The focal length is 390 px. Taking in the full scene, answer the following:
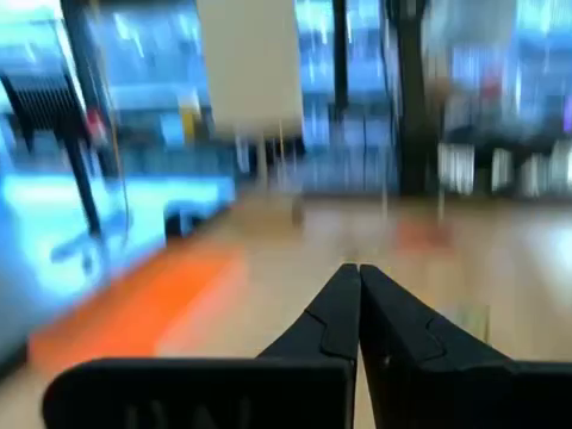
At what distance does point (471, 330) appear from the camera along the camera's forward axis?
0.374 m

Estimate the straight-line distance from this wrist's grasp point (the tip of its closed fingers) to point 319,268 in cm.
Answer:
41.7

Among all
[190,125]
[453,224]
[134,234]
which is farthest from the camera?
[134,234]

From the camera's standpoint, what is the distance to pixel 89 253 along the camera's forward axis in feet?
8.985

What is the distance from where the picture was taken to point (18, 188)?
158.23 inches

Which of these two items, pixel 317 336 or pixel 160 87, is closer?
pixel 317 336

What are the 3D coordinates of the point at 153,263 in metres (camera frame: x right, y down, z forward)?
(-0.180, 0.068, 0.546)

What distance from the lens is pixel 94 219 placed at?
310.3 centimetres

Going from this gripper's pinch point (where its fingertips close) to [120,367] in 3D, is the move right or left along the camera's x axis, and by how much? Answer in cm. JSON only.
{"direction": "left", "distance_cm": 3.6}

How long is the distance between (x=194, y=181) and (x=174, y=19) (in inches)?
52.85

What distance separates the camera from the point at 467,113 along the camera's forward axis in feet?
3.399

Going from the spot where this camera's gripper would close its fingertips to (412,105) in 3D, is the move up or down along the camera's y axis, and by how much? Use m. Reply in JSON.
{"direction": "up", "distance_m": 0.223}

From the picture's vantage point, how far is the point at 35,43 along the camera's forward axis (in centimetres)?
282.6

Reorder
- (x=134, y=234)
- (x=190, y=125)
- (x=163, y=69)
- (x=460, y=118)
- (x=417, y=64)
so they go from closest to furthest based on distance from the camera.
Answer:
(x=417, y=64) → (x=460, y=118) → (x=190, y=125) → (x=163, y=69) → (x=134, y=234)

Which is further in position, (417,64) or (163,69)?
(163,69)

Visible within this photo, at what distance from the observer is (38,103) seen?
235.7 centimetres

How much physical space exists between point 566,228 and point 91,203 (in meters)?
3.063

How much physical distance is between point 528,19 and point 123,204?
3.266m

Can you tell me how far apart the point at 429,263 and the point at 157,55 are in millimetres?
2492

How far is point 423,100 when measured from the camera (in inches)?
27.42

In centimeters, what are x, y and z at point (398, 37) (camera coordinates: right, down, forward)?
(21.4, -33.5, 71.2)

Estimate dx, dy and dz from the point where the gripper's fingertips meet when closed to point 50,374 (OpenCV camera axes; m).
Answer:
(-0.242, 0.132, 0.276)

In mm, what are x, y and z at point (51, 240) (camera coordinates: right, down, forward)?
(-1731, 192, 3035)

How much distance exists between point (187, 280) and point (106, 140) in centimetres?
233.4

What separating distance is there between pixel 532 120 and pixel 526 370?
1162 mm

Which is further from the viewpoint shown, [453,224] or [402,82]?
[402,82]

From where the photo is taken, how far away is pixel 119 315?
1.503 feet
